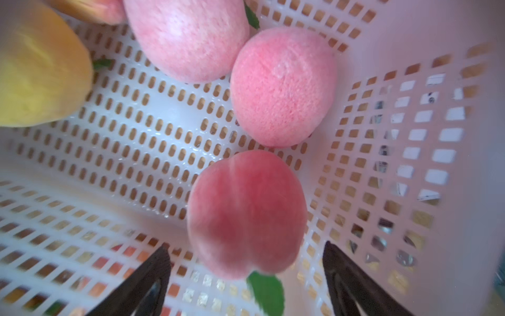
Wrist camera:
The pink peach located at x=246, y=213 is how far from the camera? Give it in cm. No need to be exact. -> 10 cm
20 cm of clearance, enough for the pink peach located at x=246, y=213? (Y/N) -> Y
